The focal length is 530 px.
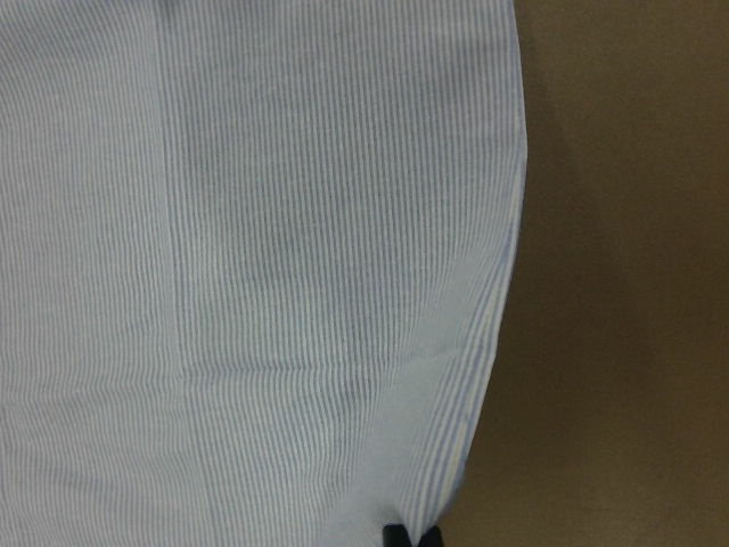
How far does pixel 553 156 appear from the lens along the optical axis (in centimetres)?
20.5

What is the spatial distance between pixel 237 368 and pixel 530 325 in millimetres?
124

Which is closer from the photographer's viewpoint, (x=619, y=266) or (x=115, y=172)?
(x=619, y=266)

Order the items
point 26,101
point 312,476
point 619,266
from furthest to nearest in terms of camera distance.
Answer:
point 26,101
point 312,476
point 619,266

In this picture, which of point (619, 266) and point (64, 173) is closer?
point (619, 266)

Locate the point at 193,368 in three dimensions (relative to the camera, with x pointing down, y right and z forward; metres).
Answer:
(0.042, -0.076, 0.231)

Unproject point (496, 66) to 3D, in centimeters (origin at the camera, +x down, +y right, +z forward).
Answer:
(-8.0, 5.1, 20.6)

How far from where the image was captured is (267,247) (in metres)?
0.224

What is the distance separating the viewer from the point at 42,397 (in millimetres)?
246

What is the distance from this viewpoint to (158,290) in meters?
0.233

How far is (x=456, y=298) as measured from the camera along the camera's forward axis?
0.202 m

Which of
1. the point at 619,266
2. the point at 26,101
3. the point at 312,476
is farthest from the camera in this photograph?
the point at 26,101

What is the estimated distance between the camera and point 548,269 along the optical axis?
20.7 cm

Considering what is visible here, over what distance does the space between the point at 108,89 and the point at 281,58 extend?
83 mm

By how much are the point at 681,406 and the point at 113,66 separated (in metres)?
0.277

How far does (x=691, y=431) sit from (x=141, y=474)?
23.2 centimetres

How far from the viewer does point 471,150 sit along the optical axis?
8.26 inches

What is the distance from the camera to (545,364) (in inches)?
8.22

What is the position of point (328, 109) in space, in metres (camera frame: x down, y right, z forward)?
(-0.067, -0.016, 0.219)

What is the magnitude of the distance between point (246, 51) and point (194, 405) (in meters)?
0.154

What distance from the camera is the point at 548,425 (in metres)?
0.209

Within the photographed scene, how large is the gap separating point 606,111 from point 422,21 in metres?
0.080

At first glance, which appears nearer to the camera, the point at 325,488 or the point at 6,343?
the point at 325,488
